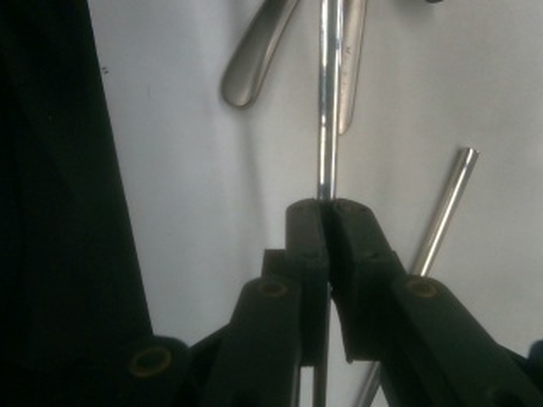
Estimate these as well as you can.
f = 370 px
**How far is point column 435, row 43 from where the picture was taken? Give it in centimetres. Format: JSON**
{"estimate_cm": 16.6}

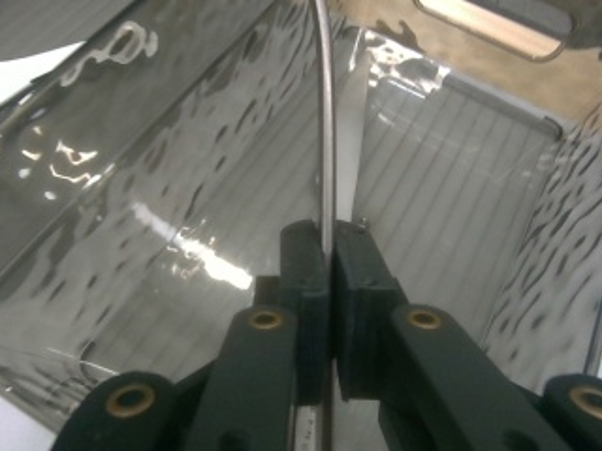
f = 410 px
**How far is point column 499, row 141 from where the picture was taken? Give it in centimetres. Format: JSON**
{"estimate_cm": 24.3}

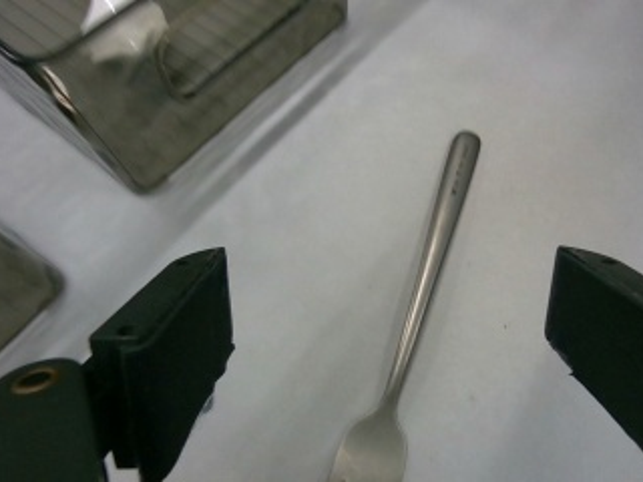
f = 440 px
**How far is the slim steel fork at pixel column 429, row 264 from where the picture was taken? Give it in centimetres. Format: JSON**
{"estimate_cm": 17.7}

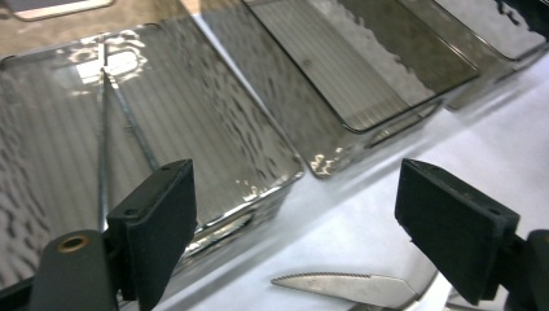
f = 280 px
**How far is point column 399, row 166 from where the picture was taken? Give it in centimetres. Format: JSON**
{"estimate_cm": 27.1}

